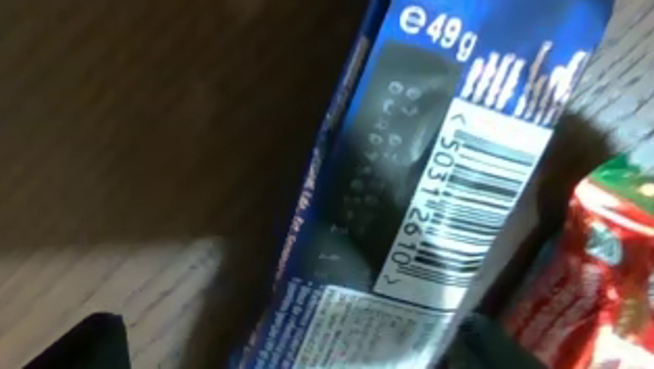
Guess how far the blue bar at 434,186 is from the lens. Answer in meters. Roughly 0.095 meters.
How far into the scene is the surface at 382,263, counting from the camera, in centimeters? Roughly 9.8 centimeters.
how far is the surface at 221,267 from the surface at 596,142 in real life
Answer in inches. Roughly 2.6 inches.
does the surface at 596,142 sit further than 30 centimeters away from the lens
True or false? False.
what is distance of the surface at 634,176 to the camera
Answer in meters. Roughly 0.110 meters.
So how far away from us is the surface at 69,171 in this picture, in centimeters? Roughly 10.9 centimeters.
